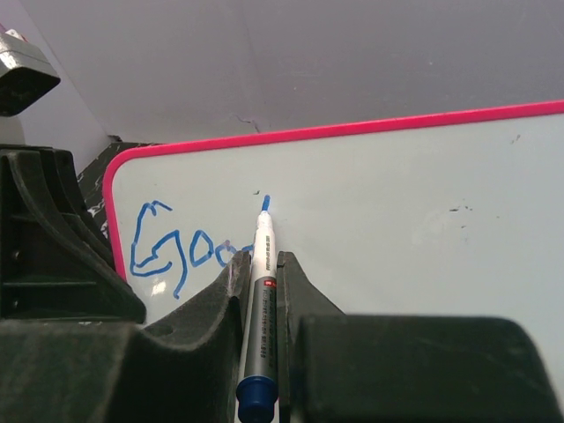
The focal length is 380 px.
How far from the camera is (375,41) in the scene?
0.485 m

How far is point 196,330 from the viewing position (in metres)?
0.073

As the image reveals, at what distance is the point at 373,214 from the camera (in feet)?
0.637

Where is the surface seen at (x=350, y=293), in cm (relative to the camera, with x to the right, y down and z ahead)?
(3.7, 4.4, 20.3)

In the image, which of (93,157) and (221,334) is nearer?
(221,334)

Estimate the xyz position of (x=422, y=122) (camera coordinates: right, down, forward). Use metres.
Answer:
(0.067, -0.042, 0.181)

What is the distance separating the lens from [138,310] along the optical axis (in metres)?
0.233

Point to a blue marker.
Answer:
(261,300)

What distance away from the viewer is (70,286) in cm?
22.5

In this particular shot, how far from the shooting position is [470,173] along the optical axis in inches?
7.09

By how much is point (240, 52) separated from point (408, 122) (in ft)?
1.491

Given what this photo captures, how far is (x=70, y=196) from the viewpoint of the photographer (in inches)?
9.55

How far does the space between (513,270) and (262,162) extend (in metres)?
0.135

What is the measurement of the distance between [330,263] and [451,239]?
61mm

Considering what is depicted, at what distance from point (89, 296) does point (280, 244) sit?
12.1cm

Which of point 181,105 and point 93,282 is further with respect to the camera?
point 181,105

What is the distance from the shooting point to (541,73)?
17.17 inches

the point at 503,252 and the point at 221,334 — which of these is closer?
the point at 221,334
